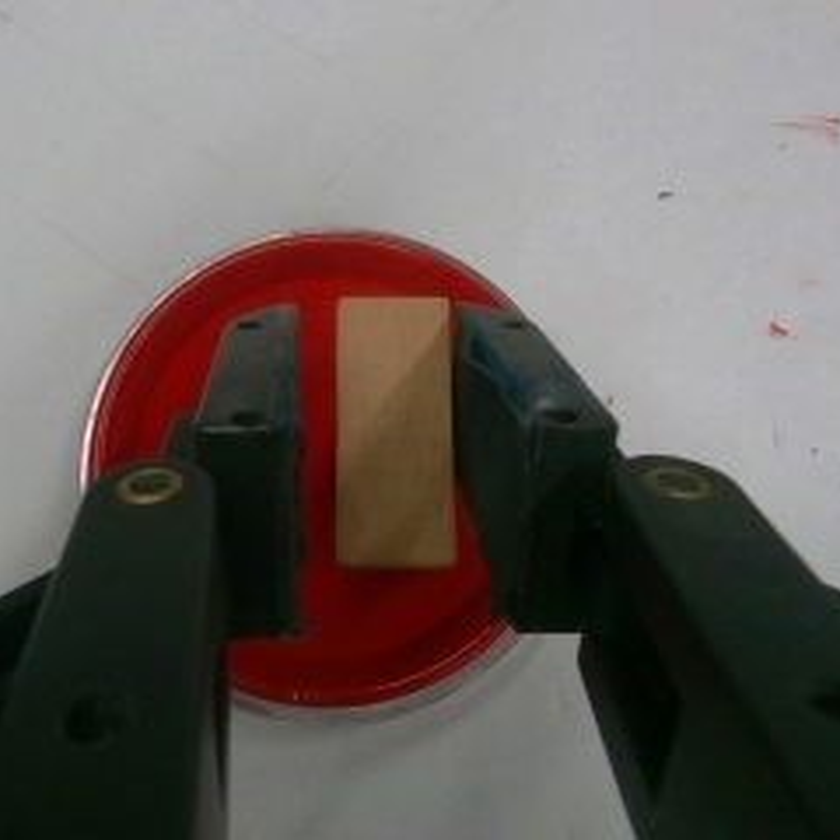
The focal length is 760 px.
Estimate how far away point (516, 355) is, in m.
0.090
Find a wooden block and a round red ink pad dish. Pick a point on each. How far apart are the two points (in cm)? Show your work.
Wooden block: pixel (393, 439), depth ≈ 10.1 cm
Round red ink pad dish: pixel (400, 628), depth ≈ 11.5 cm
Offset in the image plane ≈ 2.9 cm
Depth offset = 11.5 - 10.1 = 1.4 cm
Straight-line distance = √(offset in the image plane² + depth offset²) = √(2.9² + 1.4²) = 3.2 cm
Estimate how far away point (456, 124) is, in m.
0.148
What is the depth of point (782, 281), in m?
0.138
